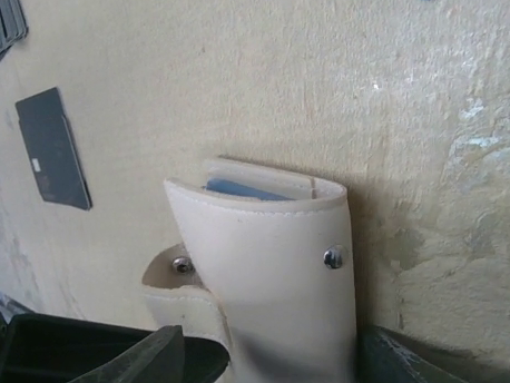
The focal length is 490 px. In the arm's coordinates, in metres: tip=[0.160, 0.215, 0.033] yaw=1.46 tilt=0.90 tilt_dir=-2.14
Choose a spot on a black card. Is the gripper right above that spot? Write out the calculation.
Black card: at (43, 123)
Going straight down, the gripper lands at: (267, 340)
Gap right in the image: about -0.227 m
Gap up in the image: about 0.031 m
Image right, in the arm's axes = (cos(yaw), sin(yaw)) = (cos(1.46), sin(1.46)) = (0.111, 0.994)
Image up, in the arm's axes = (-sin(yaw), cos(yaw)) = (-0.994, 0.111)
Move = gap right * image right + gap up * image up = -0.227 * (0.111, 0.994) + 0.031 * (-0.994, 0.111) = (-0.056, -0.222) m
Goal = tip + move = (0.160, 0.215) + (-0.056, -0.222) = (0.104, -0.007) m
Length of the move = sqrt((-0.056)^2 + (-0.222)^2) = 0.229 m
Lined up (within 0.02 m)? 0.229 >= 0.02, so no
